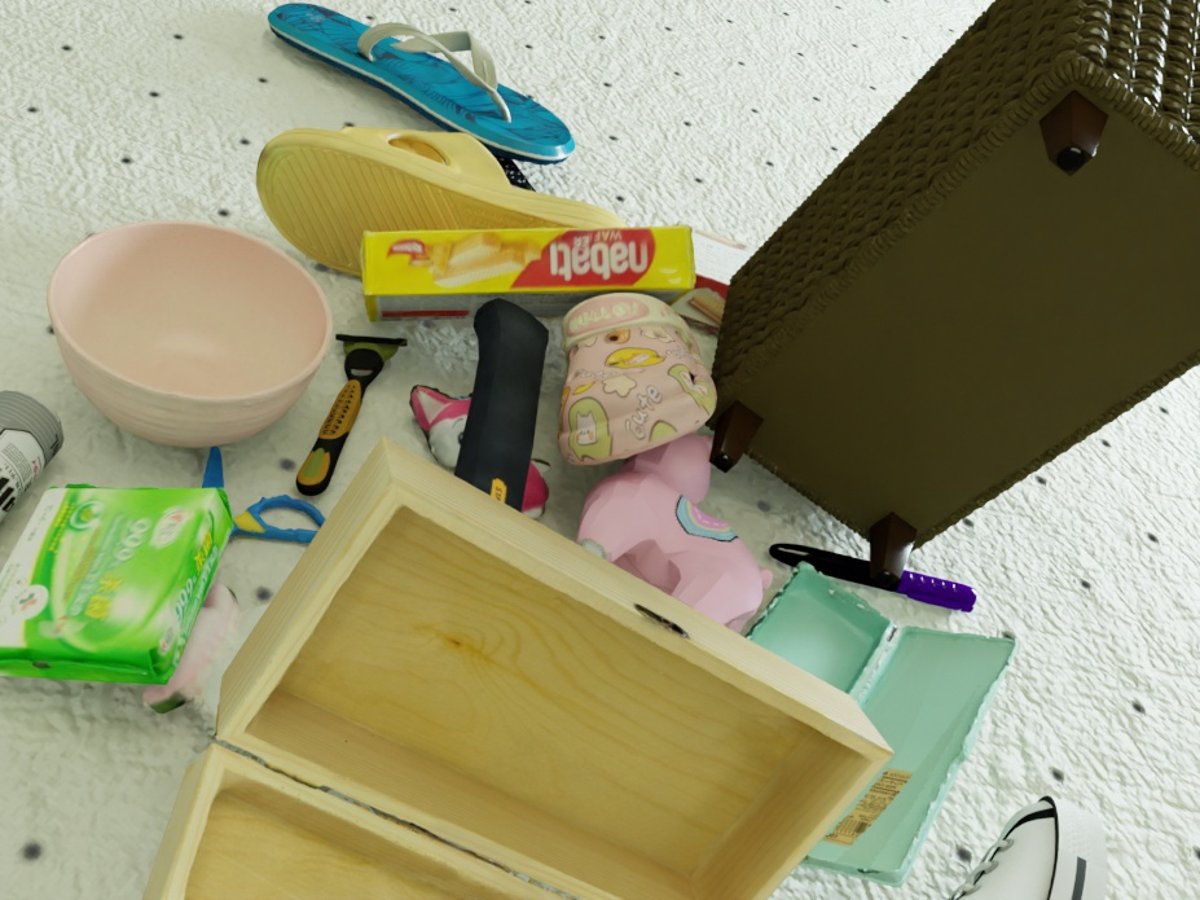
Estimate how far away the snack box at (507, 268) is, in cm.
74.7
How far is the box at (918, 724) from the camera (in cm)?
62.1
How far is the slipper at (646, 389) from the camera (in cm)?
71.4
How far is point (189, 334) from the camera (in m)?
0.631
